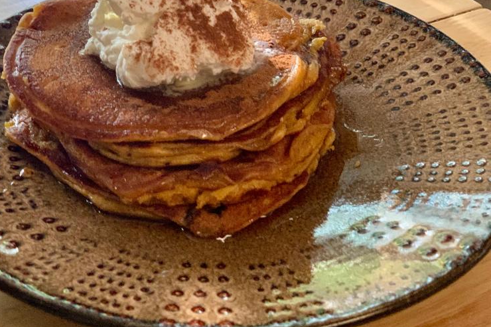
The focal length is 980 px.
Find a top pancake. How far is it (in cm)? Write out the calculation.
Position in the image: (147, 111)
Edge pixels: (4, 74), (312, 82)
Apparent span = sqrt((312 - 4)^2 + (82 - 74)^2) = 308 px
Physical span ≈ 12.6 cm
Depth = focal length * physical span / apparent span = 980 * 12.6 / 308 = 40.1 cm
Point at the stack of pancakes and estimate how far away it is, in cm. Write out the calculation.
Position in the image: (178, 130)
Edge pixels: (11, 107), (332, 133)
Apparent span = sqrt((332 - 11)^2 + (133 - 107)^2) = 322 px
Physical span ≈ 13.1 cm
Depth = focal length * physical span / apparent span = 980 * 13.1 / 322 = 39.9 cm
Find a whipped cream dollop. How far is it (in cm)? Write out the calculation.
Position in the image: (166, 23)
Edge pixels: (97, 2), (253, 50)
Apparent span = sqrt((253 - 97)^2 + (50 - 2)^2) = 163 px
Physical span ≈ 6.7 cm
Depth = focal length * physical span / apparent span = 980 * 6.7 / 163 = 40.3 cm
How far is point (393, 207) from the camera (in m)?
0.39
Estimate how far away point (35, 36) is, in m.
0.44
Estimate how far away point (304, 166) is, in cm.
41.4
